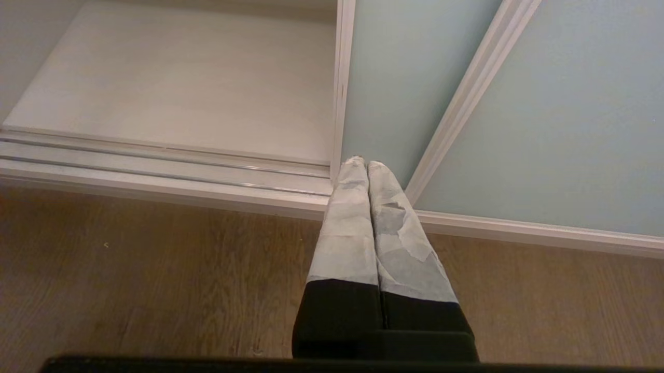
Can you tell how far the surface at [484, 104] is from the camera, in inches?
15.0 in.
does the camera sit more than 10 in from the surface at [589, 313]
Yes.
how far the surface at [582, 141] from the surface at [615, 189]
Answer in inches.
6.6 in.
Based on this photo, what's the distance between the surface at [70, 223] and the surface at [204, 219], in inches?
10.8 in.
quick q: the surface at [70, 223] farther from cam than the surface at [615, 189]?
Yes.
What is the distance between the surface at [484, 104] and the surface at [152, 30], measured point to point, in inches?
32.7 in.
